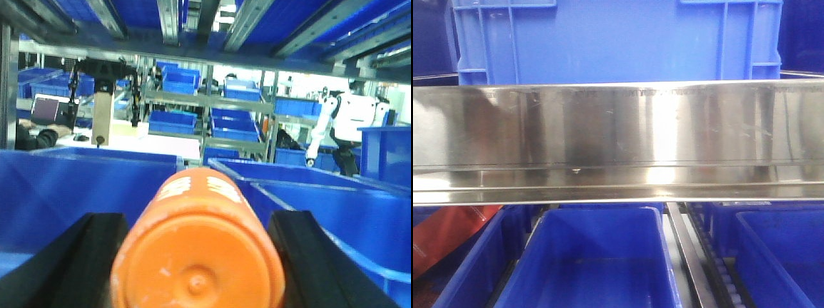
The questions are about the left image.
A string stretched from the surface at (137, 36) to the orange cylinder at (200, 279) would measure 0.948 m.
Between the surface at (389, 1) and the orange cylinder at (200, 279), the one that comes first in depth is the orange cylinder at (200, 279).
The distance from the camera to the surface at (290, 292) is 0.087 m.
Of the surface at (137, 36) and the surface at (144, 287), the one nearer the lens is the surface at (144, 287).
